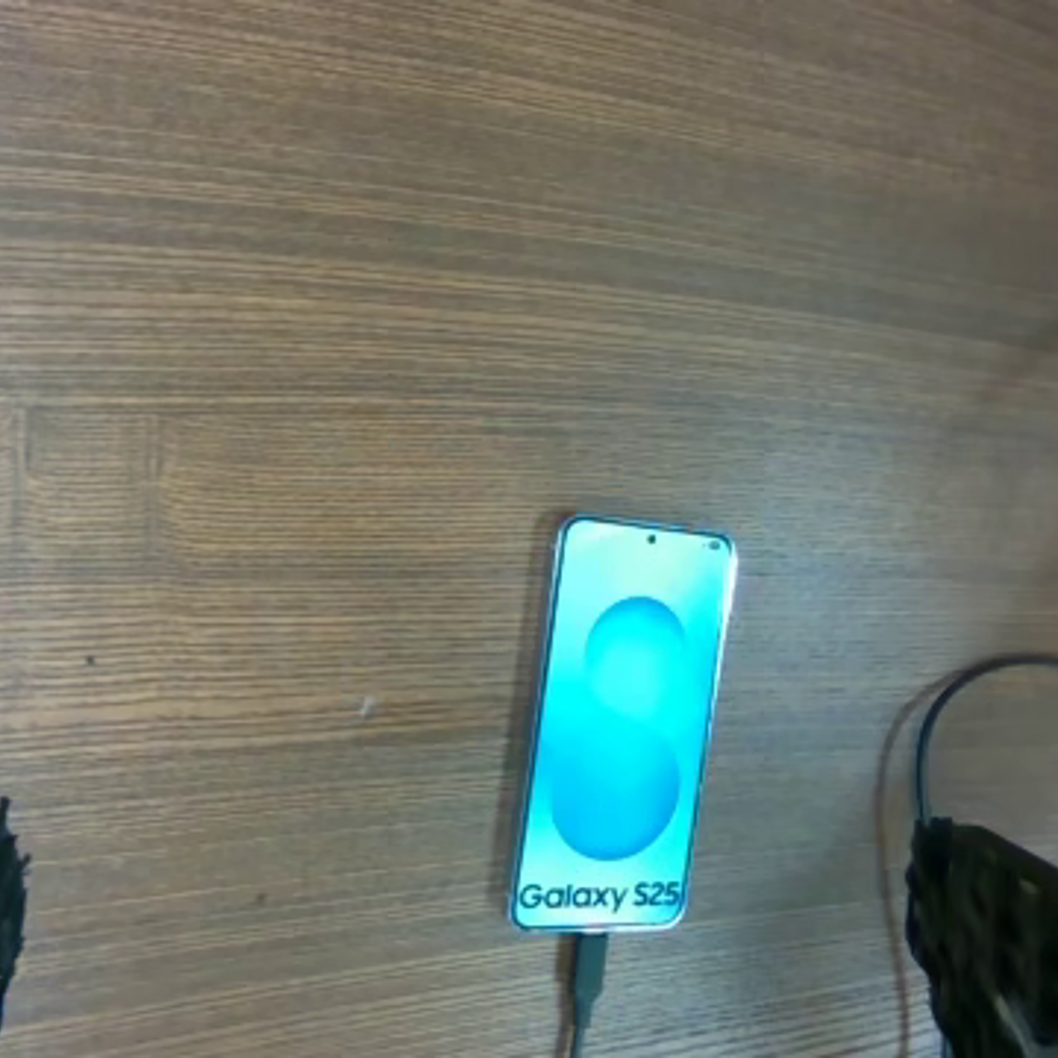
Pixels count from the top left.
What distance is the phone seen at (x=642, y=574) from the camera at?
approximately 33.5 centimeters
